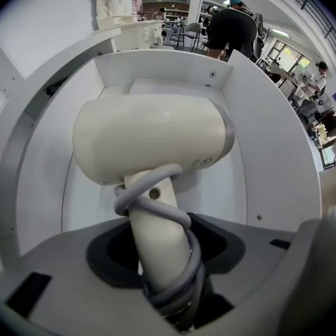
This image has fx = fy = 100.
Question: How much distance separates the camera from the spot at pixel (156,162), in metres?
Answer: 0.070 m

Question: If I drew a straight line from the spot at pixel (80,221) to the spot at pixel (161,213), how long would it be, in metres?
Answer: 0.139 m

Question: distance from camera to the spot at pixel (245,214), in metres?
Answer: 0.126 m

